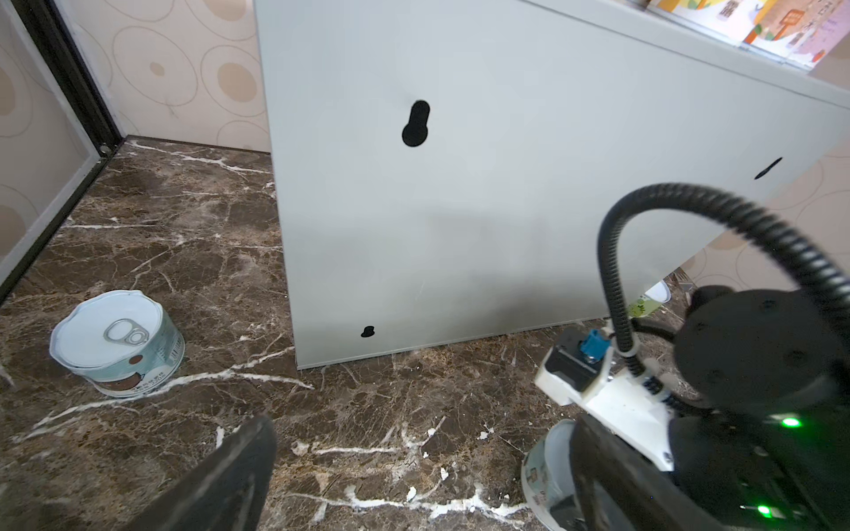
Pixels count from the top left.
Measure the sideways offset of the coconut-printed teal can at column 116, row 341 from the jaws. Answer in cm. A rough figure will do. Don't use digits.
Twenty-six centimetres to the left.

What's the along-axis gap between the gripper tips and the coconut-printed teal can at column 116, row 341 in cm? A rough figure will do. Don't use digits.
Fifteen centimetres.

